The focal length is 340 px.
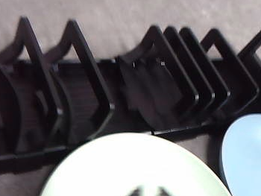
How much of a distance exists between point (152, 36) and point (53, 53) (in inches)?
4.36

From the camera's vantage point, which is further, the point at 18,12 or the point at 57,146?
the point at 18,12

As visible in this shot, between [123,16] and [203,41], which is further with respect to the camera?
[123,16]

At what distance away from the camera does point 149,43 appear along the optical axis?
1.273ft

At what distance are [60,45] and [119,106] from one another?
3.59 inches

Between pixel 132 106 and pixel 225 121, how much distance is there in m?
0.120

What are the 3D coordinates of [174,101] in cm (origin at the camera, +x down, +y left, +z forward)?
(0.3, -4.9, 37.2)

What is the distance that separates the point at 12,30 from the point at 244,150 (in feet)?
1.027

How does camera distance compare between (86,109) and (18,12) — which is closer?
(86,109)

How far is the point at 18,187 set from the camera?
288 millimetres

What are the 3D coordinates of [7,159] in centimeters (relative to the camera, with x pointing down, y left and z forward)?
(5.1, 10.0, 28.0)

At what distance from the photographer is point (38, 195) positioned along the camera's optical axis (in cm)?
29.1

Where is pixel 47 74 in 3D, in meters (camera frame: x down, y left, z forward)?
(-0.018, 0.066, 0.277)

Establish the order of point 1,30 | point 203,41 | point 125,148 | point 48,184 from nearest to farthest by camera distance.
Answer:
point 48,184 < point 125,148 < point 1,30 < point 203,41

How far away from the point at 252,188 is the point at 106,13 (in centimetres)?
30.3

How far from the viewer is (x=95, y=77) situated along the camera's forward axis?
0.297 metres

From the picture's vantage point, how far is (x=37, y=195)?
29.1 cm

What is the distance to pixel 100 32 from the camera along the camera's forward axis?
0.458 m

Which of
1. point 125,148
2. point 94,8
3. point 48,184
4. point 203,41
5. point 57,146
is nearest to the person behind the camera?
point 48,184

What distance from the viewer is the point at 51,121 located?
270 millimetres

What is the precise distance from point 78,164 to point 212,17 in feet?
1.333

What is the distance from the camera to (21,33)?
0.310 metres

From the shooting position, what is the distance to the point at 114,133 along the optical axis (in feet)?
1.144
